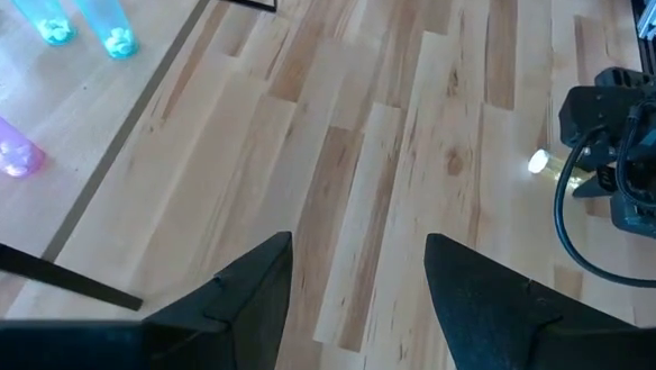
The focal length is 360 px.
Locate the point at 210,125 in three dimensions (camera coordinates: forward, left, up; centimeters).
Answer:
(41.2, 13.2, 6.7)

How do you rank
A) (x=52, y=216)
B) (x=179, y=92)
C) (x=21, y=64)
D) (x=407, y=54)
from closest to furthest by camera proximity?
(x=52, y=216), (x=21, y=64), (x=179, y=92), (x=407, y=54)

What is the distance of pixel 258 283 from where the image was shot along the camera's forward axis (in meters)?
0.072

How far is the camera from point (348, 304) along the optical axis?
13.48 inches

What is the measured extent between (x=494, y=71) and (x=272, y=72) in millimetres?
292

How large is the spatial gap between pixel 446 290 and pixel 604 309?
37.8cm

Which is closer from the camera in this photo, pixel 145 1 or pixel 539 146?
pixel 145 1

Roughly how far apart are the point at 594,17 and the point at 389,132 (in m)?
0.399

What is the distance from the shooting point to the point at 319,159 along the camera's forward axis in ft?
1.328

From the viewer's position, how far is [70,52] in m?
0.260

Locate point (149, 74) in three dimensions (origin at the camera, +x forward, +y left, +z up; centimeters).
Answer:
(25.7, 12.5, 7.7)

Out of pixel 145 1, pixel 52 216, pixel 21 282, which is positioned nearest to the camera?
pixel 52 216

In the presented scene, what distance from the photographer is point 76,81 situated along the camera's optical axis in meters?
0.250

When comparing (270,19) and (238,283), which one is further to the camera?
(270,19)

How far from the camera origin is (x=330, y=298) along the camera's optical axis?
1.127 feet

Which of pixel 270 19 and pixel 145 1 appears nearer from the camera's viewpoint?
pixel 145 1

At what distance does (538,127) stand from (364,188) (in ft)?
0.787

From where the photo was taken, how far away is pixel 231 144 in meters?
0.404

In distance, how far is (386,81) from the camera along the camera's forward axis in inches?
18.05

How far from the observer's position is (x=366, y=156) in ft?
1.347

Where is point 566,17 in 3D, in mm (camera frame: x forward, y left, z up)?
(535, -357, 250)

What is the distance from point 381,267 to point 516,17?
430 mm

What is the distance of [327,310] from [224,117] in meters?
0.241
